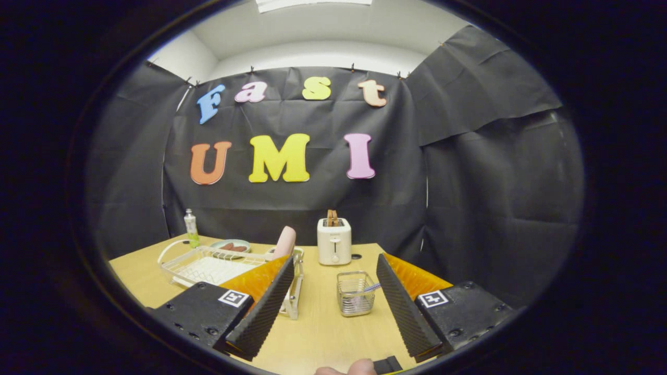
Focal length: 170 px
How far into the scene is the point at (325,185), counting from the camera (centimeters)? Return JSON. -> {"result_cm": 87.4}
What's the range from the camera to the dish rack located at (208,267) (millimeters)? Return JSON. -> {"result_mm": 378}
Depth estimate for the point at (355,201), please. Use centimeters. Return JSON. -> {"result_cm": 90.9}
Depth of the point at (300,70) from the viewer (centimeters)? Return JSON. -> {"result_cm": 83.4}
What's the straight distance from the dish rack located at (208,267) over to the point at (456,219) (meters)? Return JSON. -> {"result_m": 1.103}
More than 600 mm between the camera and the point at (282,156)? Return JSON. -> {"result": true}
